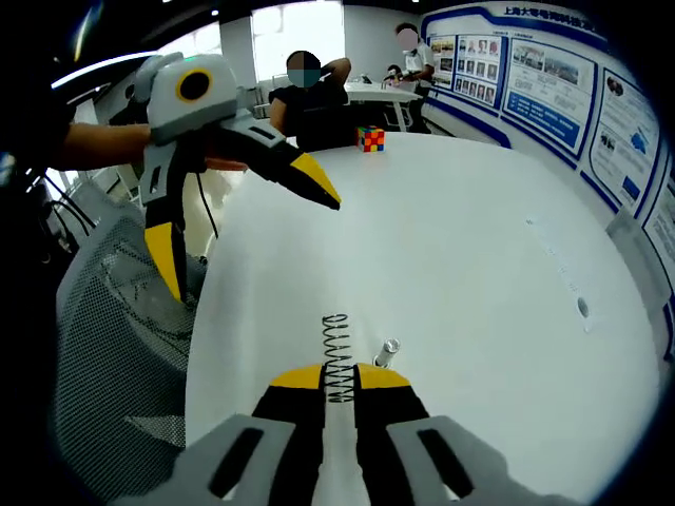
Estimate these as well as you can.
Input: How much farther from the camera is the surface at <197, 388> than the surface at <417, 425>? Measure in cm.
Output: 12.0 cm.
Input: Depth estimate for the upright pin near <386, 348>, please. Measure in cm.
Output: 15.2 cm.
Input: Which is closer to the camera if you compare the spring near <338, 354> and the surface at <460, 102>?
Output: The spring near <338, 354>.
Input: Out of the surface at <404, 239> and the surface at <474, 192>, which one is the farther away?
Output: The surface at <474, 192>.
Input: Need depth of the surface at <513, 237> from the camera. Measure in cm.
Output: 30.7 cm.
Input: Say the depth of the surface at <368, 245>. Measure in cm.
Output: 29.9 cm.
